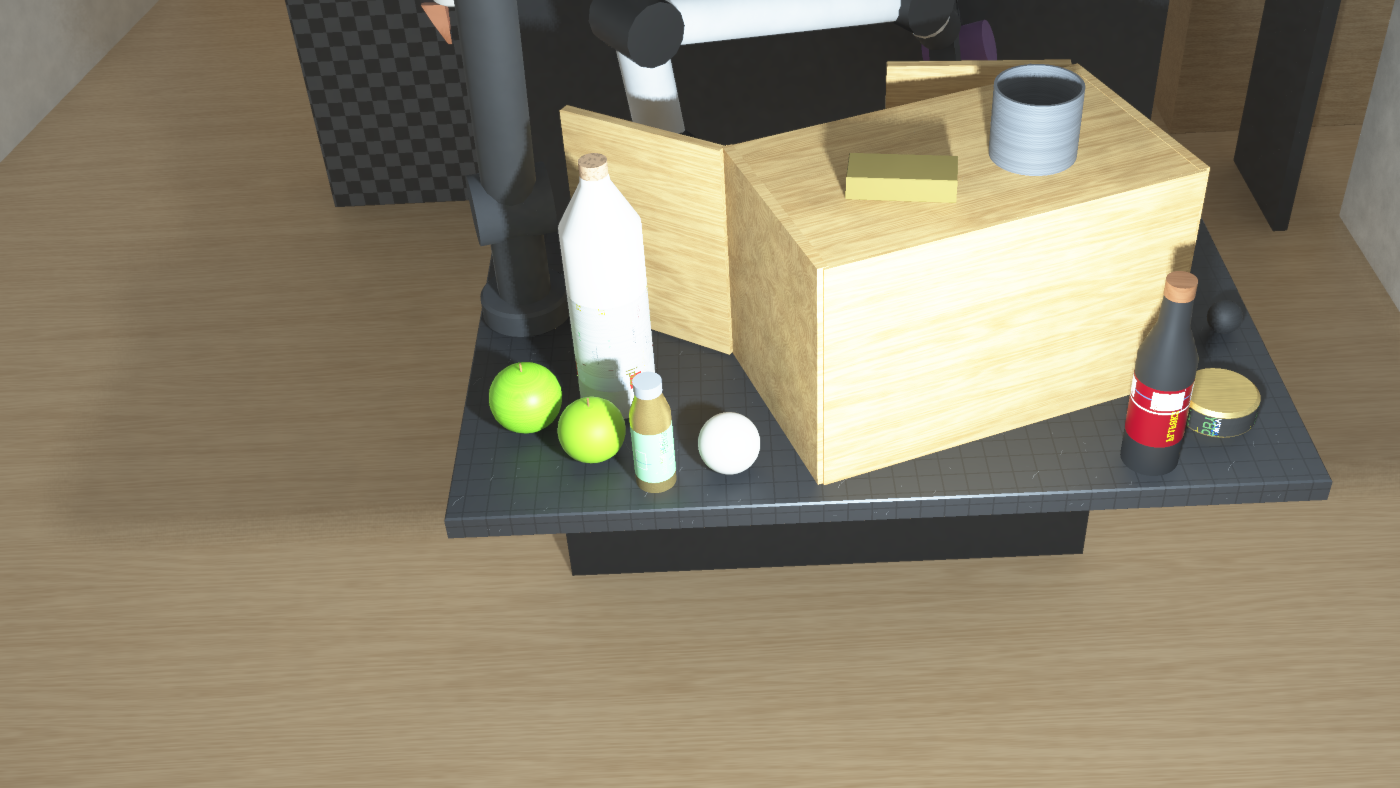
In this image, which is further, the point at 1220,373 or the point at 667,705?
the point at 667,705

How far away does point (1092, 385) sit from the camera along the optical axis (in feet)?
5.397

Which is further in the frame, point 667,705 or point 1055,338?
point 667,705

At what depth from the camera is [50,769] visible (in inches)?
98.83

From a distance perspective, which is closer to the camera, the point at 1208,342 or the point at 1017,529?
the point at 1208,342

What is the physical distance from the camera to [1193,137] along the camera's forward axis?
12.794 feet

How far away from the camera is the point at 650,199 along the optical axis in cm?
168.7

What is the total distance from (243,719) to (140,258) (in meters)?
1.576

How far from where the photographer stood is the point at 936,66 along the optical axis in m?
1.715

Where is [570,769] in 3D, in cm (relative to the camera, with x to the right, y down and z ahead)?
(-21.3, 61.8, 245.5)

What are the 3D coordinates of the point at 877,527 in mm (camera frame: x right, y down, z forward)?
(324, 244, 2721)

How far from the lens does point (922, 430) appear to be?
5.221ft

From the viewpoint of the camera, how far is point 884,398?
1542 mm

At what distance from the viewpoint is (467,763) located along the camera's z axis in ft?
8.120

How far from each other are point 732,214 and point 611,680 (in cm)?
120.7

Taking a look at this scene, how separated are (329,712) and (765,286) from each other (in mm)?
1388

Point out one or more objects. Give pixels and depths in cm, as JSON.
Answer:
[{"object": "ball", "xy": [729, 443], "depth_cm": 156.4}, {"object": "can", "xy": [1222, 403], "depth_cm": 160.3}]

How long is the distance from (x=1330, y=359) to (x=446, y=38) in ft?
6.860
